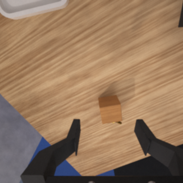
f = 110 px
I need to know if the block at 110,109 is closer than 28cm to the camera. True or false?
True
How far from the camera would you say the spot at 23,153 is?
55.6cm
Give me the depth of the spot at 88,53.
18.9cm
